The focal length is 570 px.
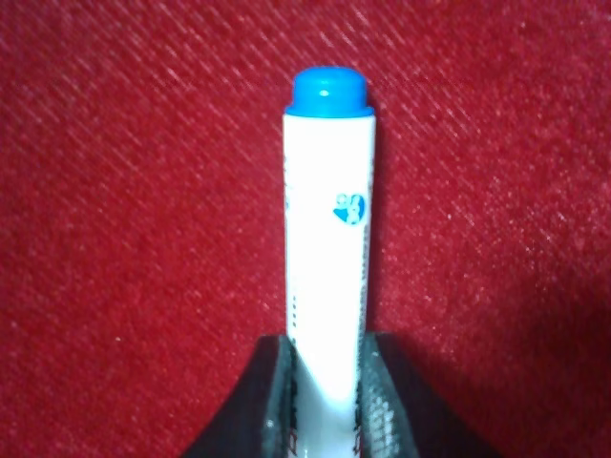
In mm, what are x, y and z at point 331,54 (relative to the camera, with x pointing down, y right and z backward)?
(-34, 5, -110)

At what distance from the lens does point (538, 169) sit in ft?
0.38

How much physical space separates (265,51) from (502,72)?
45 mm

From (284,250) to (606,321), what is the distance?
7.2cm

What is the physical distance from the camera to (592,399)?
0.13 m

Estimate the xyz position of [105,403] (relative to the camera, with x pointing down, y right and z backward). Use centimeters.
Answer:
(3.9, -4.5, -13.2)

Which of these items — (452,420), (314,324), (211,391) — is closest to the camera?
(452,420)

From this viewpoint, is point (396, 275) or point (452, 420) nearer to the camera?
point (452, 420)

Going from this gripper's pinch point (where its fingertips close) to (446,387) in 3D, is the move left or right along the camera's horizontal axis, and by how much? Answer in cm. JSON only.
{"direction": "right", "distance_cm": 2.8}

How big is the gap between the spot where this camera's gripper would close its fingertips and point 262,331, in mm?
18

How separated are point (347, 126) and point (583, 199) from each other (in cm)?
5.6

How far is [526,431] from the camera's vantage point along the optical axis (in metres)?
0.14

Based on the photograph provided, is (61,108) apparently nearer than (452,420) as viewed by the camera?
No

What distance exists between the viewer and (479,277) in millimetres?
123

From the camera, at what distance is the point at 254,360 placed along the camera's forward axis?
0.10 metres

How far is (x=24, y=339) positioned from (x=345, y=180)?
0.08m

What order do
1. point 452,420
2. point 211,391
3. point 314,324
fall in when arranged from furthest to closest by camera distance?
point 211,391
point 314,324
point 452,420

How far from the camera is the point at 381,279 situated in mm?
123

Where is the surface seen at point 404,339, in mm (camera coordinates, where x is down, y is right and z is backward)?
(24, 22, -127)

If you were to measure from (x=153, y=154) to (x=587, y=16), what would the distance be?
0.09m

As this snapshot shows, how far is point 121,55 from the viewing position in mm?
108

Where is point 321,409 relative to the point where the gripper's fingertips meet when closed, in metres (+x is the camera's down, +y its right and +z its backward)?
(0.003, -0.001, 0.009)

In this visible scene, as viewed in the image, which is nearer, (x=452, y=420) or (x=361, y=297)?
(x=452, y=420)

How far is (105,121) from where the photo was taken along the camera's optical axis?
0.11m

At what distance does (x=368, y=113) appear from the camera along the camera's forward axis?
9.8cm
